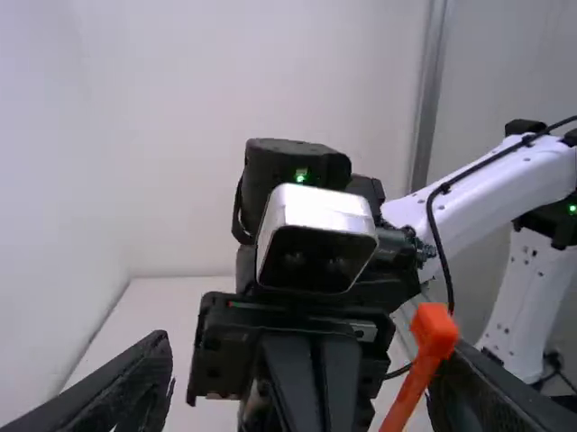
Q1. Given point (x=437, y=60) and point (x=218, y=382), return the one farther from the camera.
A1. point (x=437, y=60)

Q2. Point (x=138, y=409) is it farther from camera than point (x=547, y=238)?
A2. nope

Q3. Which lies at the greater depth: point (x=323, y=390) or point (x=381, y=116)?
A3. point (x=381, y=116)

Q4. Depth to point (x=270, y=42), please. Answer in mm. Roughly is fine. Say it as you would aloud.
A4. seven hundred seventy-six millimetres

Q5. For the log: distance between point (x=437, y=60) and point (x=323, y=390)? Answer in mm. Roughly is fine. Say it as you would aloud.
A5. eight hundred forty-seven millimetres

